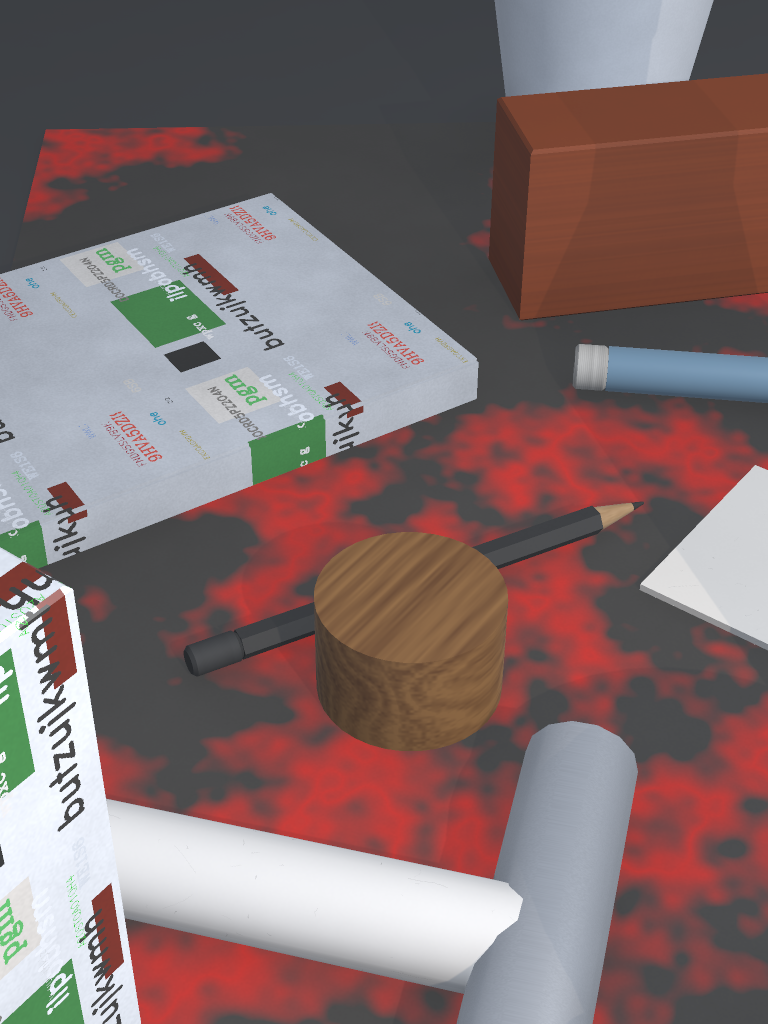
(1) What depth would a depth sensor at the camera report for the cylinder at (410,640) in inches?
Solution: 15.5
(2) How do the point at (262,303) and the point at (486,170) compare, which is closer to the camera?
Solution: point at (262,303)
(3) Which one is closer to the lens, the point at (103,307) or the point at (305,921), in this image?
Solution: point at (305,921)
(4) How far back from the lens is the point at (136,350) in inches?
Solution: 20.4
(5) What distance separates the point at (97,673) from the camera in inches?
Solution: 16.8
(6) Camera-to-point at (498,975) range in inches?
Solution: 12.9
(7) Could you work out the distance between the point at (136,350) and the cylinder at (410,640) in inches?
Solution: 6.8
